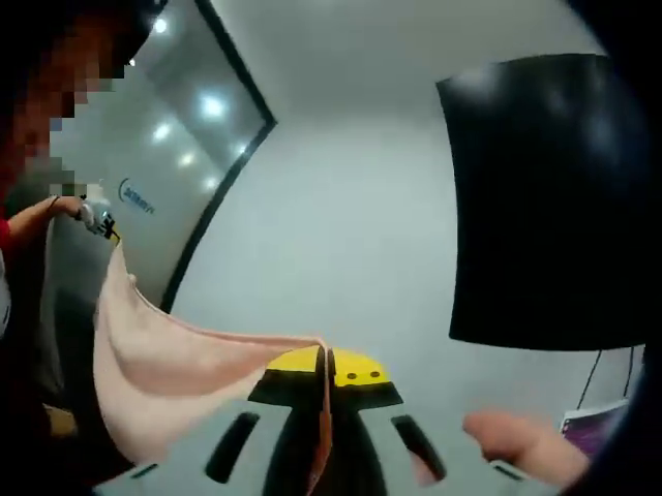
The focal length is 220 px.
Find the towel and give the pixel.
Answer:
[175, 367]

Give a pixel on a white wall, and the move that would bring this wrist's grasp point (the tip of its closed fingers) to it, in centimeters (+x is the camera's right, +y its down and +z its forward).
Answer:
[352, 217], offset (8.2, -18.1, 78.1)

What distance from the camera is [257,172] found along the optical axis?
1227mm

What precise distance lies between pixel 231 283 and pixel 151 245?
504mm

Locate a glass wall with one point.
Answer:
(156, 134)

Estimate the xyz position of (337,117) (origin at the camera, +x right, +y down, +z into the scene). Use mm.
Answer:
(52, -868, 1274)

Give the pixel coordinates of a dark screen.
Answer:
(549,196)

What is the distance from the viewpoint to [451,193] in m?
0.827

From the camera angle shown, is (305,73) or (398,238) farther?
(305,73)

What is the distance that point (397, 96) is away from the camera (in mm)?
1040

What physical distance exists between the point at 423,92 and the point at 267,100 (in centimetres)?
105.5

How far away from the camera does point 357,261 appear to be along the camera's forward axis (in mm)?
822

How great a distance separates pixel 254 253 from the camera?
0.968m

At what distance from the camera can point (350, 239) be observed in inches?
34.22

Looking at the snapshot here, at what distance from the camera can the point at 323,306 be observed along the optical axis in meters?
0.785

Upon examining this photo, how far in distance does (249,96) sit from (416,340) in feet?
5.438

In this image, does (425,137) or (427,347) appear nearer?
(427,347)

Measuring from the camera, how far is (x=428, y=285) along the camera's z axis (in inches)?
27.75

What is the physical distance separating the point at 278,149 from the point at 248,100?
445 millimetres

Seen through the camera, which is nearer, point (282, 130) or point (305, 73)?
point (305, 73)

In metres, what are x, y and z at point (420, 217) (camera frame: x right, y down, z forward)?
(0.364, -0.121, 0.824)
